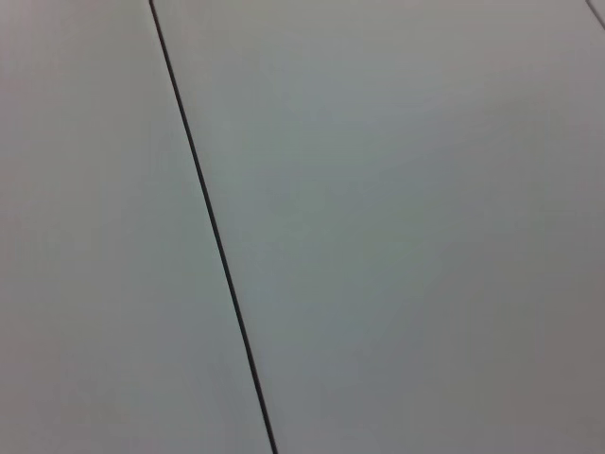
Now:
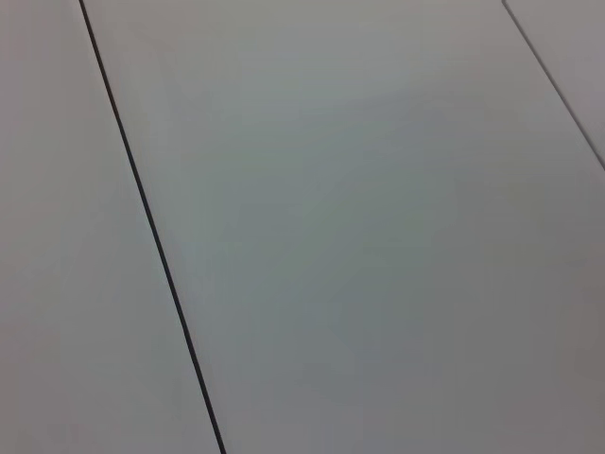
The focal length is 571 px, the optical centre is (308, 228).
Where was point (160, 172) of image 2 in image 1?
[224, 173]
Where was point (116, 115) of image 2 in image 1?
[183, 114]
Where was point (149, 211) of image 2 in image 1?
[212, 212]
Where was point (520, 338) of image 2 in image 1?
out of view
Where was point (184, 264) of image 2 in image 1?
[246, 268]
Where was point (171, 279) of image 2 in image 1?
[231, 284]
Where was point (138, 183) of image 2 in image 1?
[202, 183]
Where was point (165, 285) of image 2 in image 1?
[226, 289]
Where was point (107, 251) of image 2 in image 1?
[168, 251]
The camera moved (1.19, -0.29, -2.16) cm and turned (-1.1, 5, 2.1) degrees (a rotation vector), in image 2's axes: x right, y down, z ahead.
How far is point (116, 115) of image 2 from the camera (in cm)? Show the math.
In image 1: (183, 114)
Lens distortion: small
With the camera's turn undone = (183, 114) rotated by (1.1, -5, -2.1) degrees = (125, 105)
Parallax in y = 105 − 115 = -10 px
Pixels from centre = 105 − 228 = -123 px
Depth = (focal length × move down − pixels from centre × move ahead) ÷ parallax = (571 × (-0.29) − (-123) × (-2.16)) ÷ (-10) = (-165.59 − 265.68) ÷ (-10) = -431.27 ÷ (-10) = 43.1 cm
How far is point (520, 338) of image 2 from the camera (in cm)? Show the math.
In image 1: out of view, so can't triangulate
Estimated depth ≈ 40.0 cm
